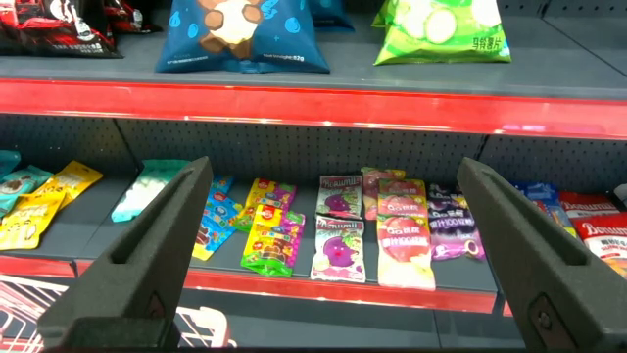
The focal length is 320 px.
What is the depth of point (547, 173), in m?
0.803
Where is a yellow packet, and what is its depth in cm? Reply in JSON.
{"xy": [26, 220], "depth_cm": 82.0}
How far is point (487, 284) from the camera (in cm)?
64.2
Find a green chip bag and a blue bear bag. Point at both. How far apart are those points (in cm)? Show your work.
Green chip bag: pixel (441, 30), depth: about 38.7 cm
Blue bear bag: pixel (242, 35), depth: about 35.8 cm
Difference in the image plane: about 23.3 cm
Depth difference = 38.7 - 35.8 = 2.9 cm
Straight-line distance = sqrt(difference in the image plane^2 + depth difference^2) = sqrt(23.3^2 + 2.9^2) = 23.5 cm
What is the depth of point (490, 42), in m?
0.395
